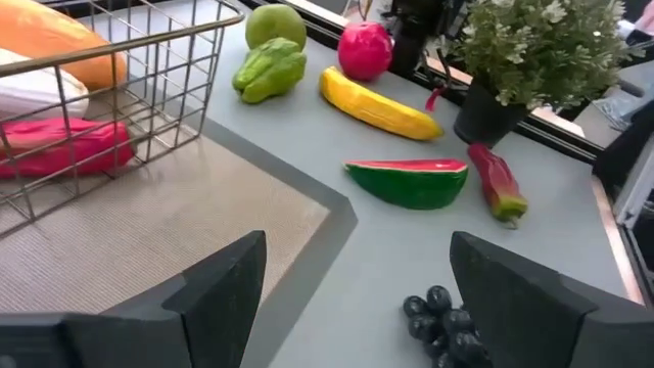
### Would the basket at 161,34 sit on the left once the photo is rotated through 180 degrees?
no

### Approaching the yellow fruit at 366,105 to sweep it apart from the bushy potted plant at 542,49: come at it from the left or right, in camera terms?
right

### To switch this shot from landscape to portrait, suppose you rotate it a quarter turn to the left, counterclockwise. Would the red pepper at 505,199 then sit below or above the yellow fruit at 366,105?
above

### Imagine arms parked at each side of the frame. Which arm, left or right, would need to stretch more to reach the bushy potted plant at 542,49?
left

